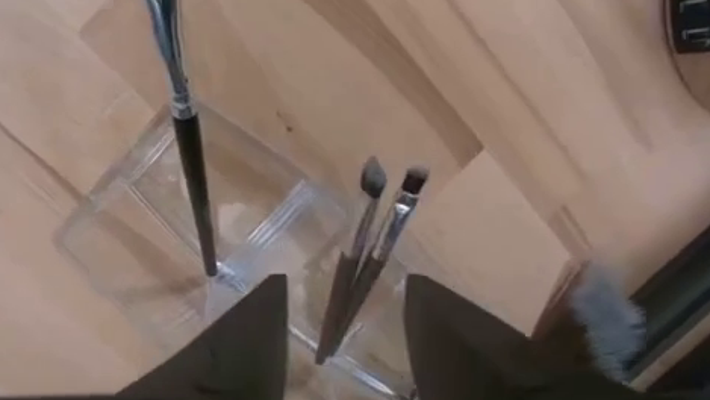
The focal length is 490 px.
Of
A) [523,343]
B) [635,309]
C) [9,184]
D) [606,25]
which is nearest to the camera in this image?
[523,343]

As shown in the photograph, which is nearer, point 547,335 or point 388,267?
point 388,267

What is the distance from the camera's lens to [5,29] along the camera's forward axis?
17.4 cm

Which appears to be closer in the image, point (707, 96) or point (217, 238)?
point (217, 238)

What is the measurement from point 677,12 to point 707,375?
180 millimetres

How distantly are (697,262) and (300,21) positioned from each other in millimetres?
223

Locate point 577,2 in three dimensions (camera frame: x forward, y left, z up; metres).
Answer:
(0.225, -0.095, 0.085)

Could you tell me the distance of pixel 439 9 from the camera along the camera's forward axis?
0.212 metres

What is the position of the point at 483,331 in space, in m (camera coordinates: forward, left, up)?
(0.079, -0.020, -0.021)

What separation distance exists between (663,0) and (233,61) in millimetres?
192

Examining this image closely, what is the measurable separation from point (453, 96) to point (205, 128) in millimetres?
108

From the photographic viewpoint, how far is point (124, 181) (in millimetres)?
195

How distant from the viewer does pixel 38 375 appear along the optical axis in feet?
0.667

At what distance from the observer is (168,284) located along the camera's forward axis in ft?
0.685

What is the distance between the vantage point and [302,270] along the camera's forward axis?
222 millimetres

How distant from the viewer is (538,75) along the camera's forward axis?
0.228m

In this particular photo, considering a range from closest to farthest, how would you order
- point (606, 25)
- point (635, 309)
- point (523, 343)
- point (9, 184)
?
point (523, 343), point (9, 184), point (606, 25), point (635, 309)

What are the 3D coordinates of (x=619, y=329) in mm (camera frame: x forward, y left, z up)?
(254, -129, -64)

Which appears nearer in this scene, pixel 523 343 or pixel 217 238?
pixel 523 343

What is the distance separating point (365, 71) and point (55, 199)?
0.139 metres

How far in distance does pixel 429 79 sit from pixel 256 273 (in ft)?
0.372

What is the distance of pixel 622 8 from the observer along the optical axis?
0.757 feet

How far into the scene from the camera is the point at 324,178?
0.215 meters
